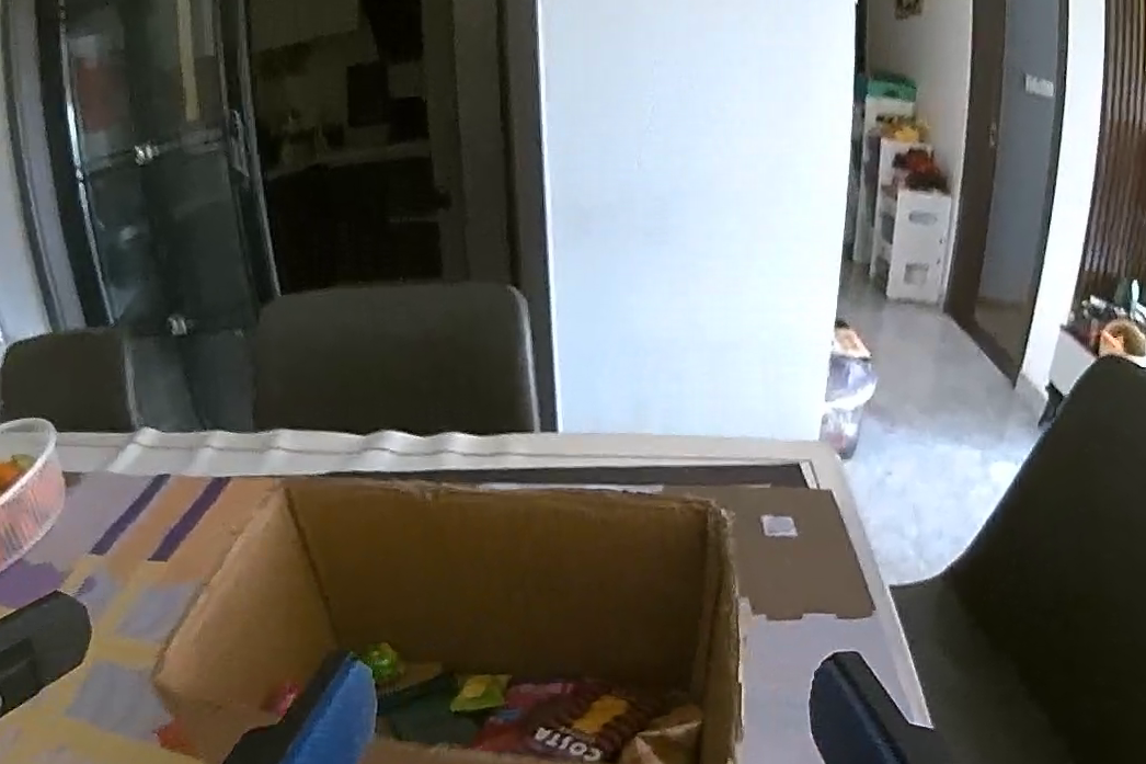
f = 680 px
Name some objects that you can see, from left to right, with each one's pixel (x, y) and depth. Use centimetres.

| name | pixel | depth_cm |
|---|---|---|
| dark gray chair | [422, 358] | 76.6 |
| dark red snack bag | [585, 721] | 33.9 |

